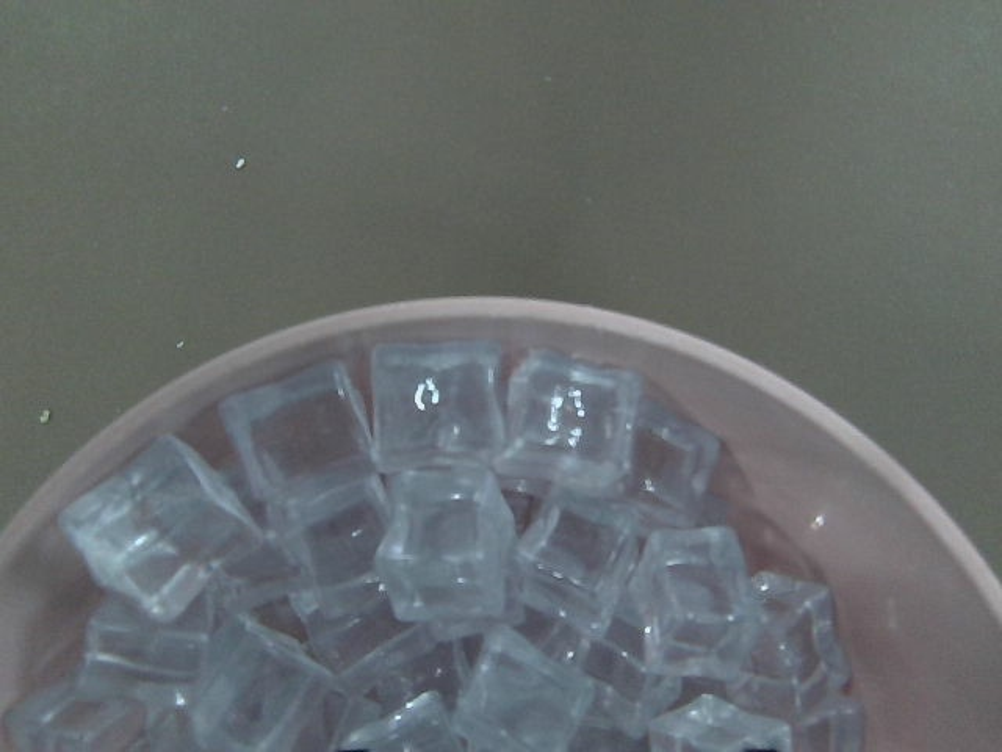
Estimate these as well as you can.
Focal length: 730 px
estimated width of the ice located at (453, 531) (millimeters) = 26
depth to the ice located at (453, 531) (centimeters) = 14.1
